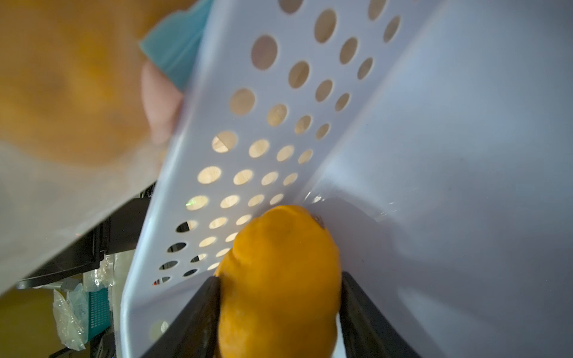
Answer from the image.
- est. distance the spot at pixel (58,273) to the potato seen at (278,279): 22.8 cm
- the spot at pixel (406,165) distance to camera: 8.6 cm
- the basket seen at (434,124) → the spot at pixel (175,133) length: 9.5 cm
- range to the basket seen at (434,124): 7.9 cm
